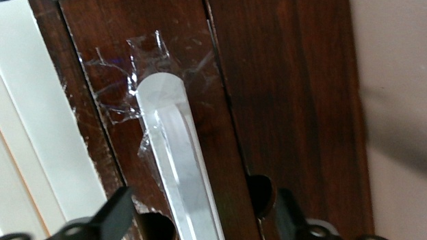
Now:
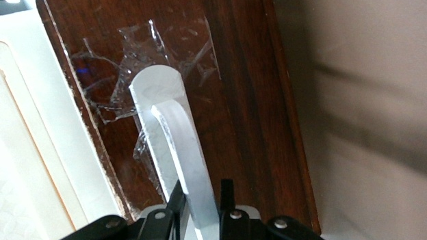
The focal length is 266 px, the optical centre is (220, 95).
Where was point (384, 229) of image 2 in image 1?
out of view
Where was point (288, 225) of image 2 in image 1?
on the gripper
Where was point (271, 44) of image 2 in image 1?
[342, 53]
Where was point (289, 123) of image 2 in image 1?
[355, 154]
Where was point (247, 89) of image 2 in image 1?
[306, 112]
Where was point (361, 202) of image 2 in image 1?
out of view
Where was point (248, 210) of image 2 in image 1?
on the gripper
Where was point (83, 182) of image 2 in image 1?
hidden
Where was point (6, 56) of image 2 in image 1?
out of view
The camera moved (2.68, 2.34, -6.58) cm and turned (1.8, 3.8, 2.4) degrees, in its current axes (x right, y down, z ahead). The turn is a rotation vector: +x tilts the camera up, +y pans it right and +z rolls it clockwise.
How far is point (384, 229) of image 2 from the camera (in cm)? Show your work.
Match in image 1: out of view, so can't triangulate
Depth: about 24.3 cm
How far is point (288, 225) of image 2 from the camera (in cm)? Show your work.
Match in image 1: it moves with the camera, so can't triangulate
Depth: about 10.5 cm
